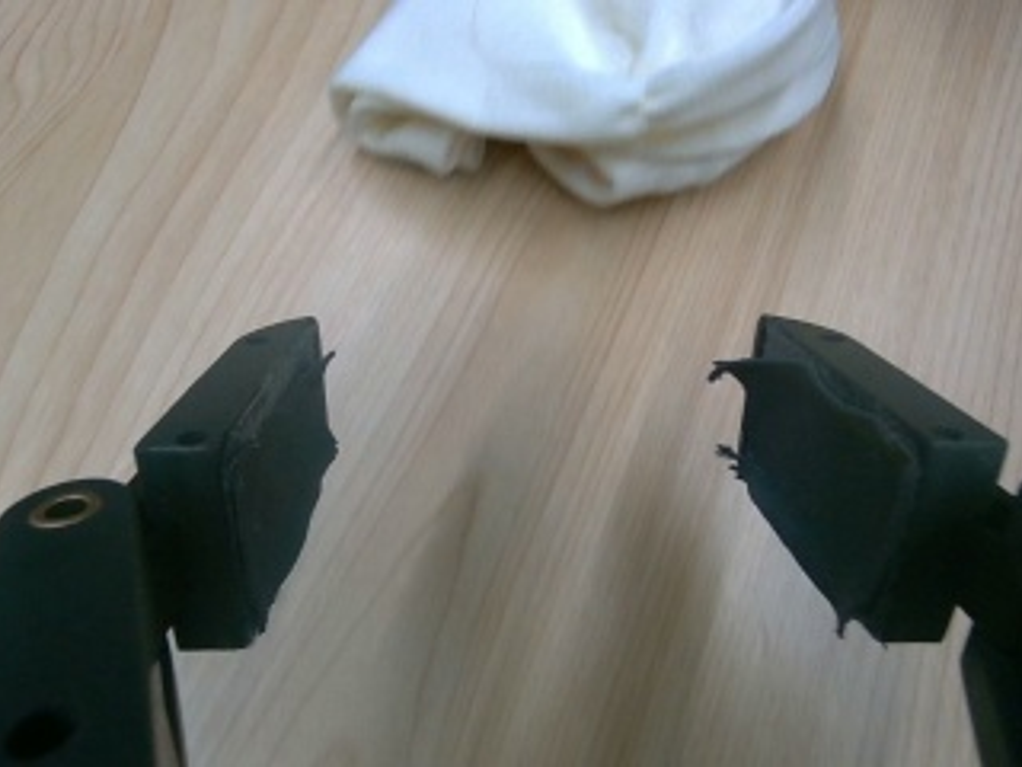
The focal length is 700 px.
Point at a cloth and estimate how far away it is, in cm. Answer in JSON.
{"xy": [614, 81], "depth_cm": 12.5}
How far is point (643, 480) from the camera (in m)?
0.129
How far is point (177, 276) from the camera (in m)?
0.154
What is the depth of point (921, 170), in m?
0.149
